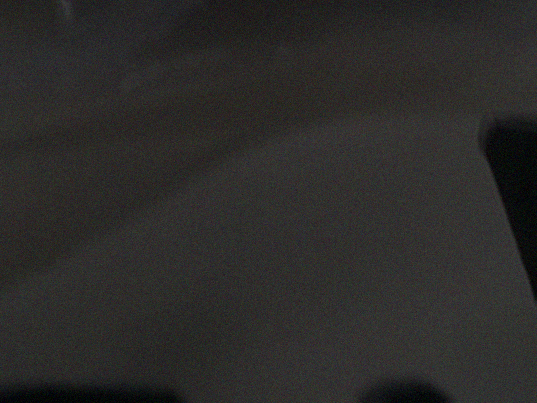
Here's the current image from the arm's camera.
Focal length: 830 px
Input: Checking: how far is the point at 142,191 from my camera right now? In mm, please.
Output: approximately 160 mm
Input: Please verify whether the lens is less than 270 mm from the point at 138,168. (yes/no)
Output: yes
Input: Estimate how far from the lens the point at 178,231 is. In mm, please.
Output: approximately 159 mm
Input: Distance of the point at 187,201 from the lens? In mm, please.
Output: approximately 161 mm
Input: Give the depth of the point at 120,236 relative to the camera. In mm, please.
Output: approximately 156 mm
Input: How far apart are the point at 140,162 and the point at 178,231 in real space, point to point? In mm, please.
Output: approximately 15 mm
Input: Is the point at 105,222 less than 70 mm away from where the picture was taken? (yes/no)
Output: no
